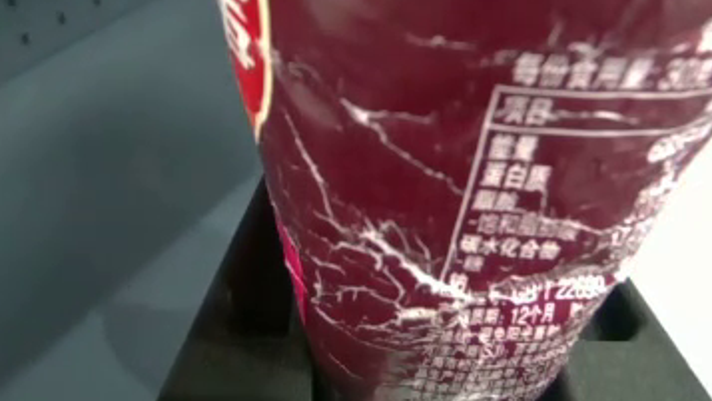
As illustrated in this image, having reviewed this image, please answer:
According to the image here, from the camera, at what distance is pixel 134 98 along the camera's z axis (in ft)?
1.154

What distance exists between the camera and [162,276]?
0.279 metres

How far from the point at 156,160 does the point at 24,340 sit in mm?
106

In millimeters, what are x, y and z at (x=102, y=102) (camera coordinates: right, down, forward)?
(-136, -53, 347)

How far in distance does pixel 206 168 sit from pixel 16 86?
12.2 cm

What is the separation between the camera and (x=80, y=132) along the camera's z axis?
1.086 ft

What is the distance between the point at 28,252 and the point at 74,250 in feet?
0.062

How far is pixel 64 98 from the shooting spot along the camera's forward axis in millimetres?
347

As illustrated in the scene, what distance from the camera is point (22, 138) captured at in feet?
1.067

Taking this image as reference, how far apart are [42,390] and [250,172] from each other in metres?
0.134

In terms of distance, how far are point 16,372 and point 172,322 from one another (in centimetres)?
5.9

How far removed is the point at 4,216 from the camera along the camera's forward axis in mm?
292

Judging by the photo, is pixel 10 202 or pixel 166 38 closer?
pixel 10 202

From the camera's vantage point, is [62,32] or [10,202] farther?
[62,32]

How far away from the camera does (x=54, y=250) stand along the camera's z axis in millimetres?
283

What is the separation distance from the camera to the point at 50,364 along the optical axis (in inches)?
9.80

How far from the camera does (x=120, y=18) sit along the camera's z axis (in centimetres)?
39.5

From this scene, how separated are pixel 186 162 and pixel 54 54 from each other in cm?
11.8

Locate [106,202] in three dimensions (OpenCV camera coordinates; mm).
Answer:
(-116, 1, 304)

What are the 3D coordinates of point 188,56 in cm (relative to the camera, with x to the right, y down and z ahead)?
(-9.9, -8.5, 38.1)
